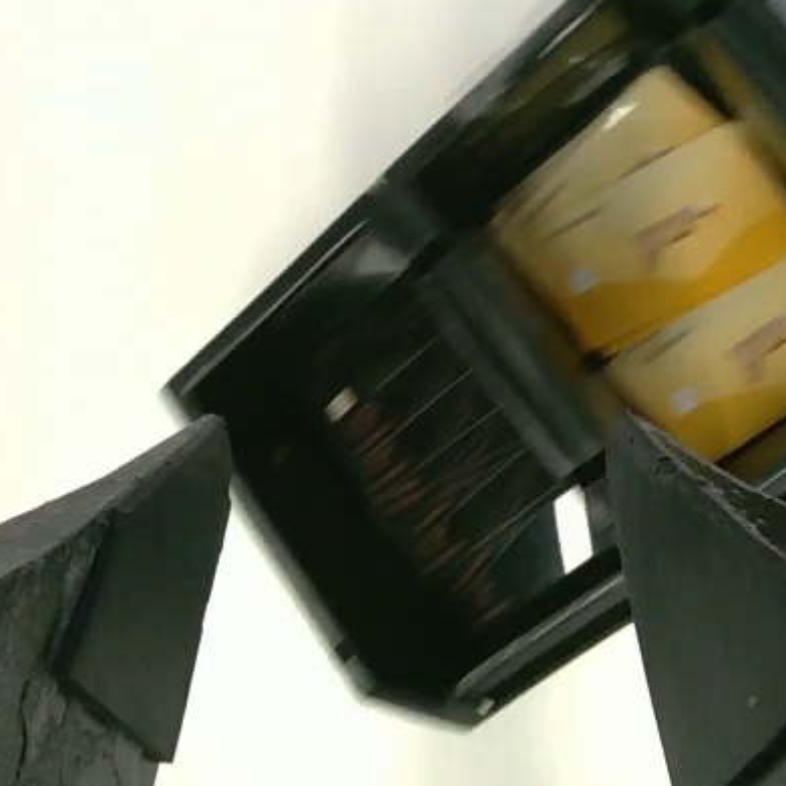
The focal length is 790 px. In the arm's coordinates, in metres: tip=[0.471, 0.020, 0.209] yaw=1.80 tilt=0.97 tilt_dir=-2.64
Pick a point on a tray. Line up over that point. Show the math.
Tray: at (282, 441)
Going straight down, the gripper lands at: (549, 403)
Offset right in the picture ≈ -0.123 m
Offset up in the picture ≈ -0.021 m
Picture right, in the arm's axes = (cos(yaw), sin(yaw)) = (cos(1.80), sin(1.80)) = (-0.227, 0.974)
Picture up, in the arm's axes = (-sin(yaw), cos(yaw)) = (-0.974, -0.227)
Move = offset right × picture right + offset up × picture up = -0.123 × (-0.227, 0.974) + (-0.021) × (-0.974, -0.227) = (0.048, -0.115) m
Goal = tip + move = (0.471, 0.020) + (0.048, -0.115) = (0.519, -0.095) m
Distance to move = √(0.048² + (-0.115)²) = 0.125 m
Lined up before moving (within 0.02 m)? 0.125 ≥ 0.02, so no
